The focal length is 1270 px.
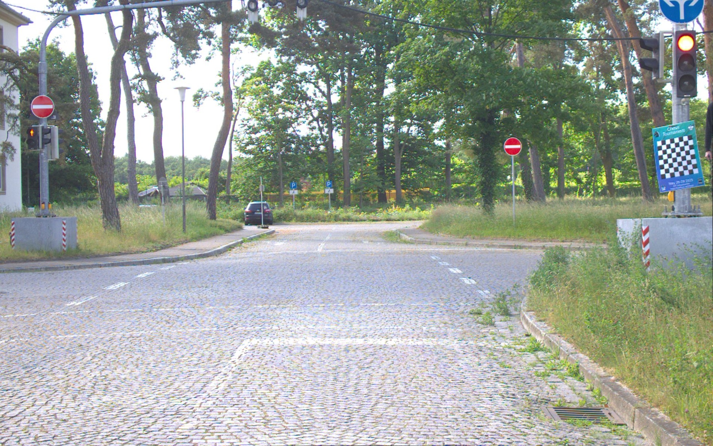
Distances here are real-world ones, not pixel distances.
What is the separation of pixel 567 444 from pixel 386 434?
1153 mm

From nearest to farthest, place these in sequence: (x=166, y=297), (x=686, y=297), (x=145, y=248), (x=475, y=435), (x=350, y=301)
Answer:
(x=475, y=435)
(x=686, y=297)
(x=350, y=301)
(x=166, y=297)
(x=145, y=248)

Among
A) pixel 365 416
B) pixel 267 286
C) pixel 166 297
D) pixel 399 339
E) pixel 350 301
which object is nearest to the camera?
pixel 365 416

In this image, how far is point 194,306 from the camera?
1809 centimetres

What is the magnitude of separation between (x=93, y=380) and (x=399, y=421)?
3391mm

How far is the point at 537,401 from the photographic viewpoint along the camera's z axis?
9.87m

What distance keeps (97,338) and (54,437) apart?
20.8ft

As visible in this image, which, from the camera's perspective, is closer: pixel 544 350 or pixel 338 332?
pixel 544 350

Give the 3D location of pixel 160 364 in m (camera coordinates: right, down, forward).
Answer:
(-1.79, 1.34, 11.78)

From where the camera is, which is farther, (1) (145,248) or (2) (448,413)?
(1) (145,248)

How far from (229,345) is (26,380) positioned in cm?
246

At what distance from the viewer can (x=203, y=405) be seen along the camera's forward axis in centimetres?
927

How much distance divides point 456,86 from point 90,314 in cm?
3210

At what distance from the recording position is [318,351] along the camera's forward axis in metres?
12.6

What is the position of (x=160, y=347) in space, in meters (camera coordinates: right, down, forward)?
(-2.01, 1.32, 13.19)

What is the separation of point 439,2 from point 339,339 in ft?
107

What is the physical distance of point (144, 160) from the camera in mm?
52679

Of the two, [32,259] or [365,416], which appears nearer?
[365,416]

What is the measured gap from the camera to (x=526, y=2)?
4659 centimetres

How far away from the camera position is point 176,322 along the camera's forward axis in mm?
15713

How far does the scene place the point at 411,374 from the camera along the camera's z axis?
11.0 m

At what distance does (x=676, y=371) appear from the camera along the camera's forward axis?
9.61 metres

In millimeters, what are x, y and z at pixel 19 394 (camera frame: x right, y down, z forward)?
(-2719, 1418, 10335)
